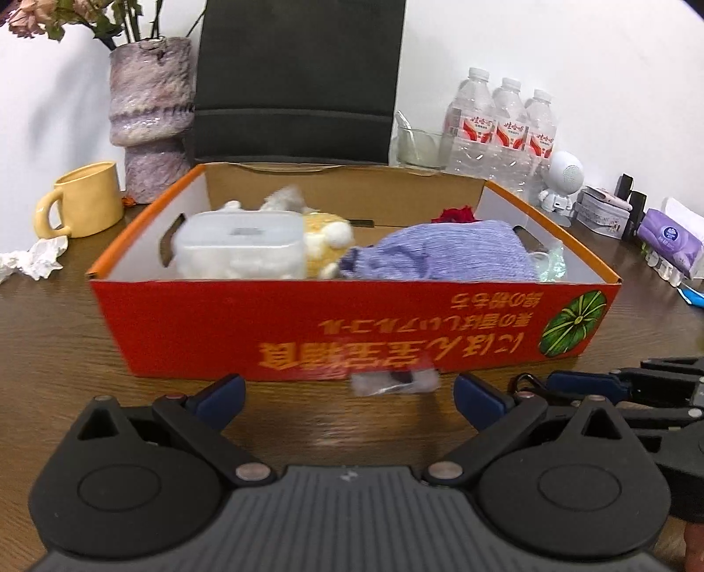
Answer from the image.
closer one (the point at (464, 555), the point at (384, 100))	the point at (464, 555)
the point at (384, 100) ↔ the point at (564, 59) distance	410 millimetres
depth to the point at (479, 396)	110 millimetres
